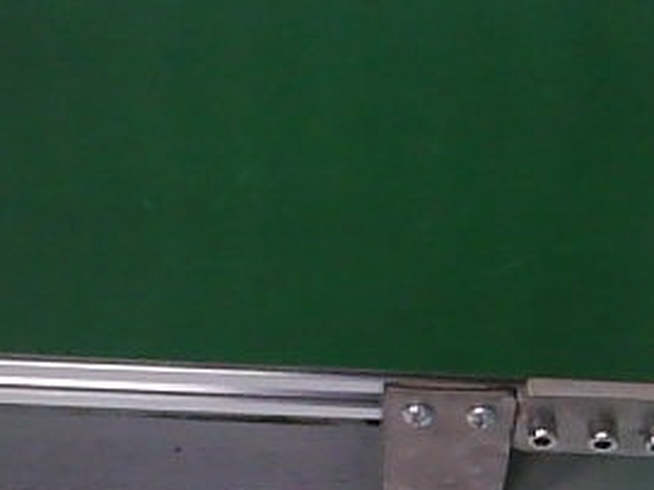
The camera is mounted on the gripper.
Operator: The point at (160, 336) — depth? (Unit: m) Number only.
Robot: 0.297
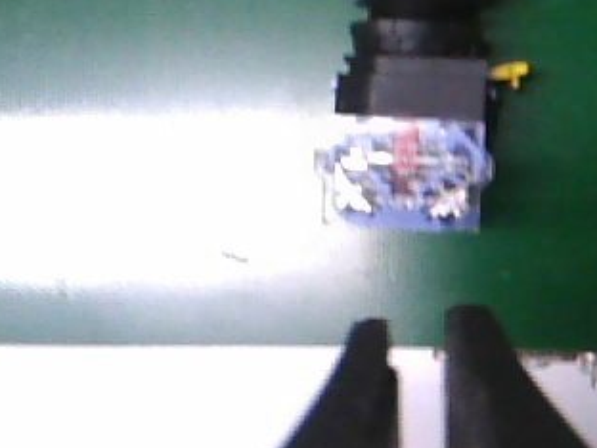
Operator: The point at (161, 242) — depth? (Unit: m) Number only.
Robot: 0.229
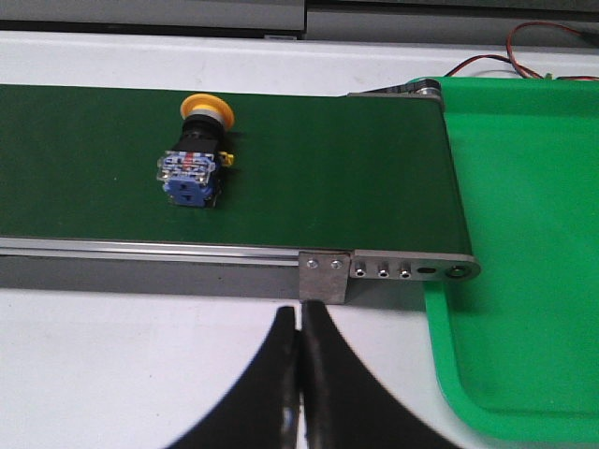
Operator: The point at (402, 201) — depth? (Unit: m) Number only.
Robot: 0.314
